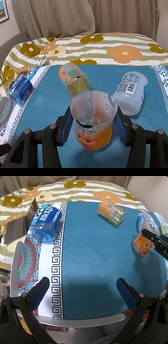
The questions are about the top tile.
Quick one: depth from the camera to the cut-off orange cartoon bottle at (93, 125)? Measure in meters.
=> roughly 0.085 meters
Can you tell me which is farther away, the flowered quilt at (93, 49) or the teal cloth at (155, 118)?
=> the flowered quilt
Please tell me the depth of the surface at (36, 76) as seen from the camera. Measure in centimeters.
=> roughly 33.9 centimeters
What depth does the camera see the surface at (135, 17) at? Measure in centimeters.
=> roughly 88.3 centimeters
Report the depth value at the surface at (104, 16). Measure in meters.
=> roughly 1.015 meters
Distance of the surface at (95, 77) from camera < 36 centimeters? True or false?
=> true
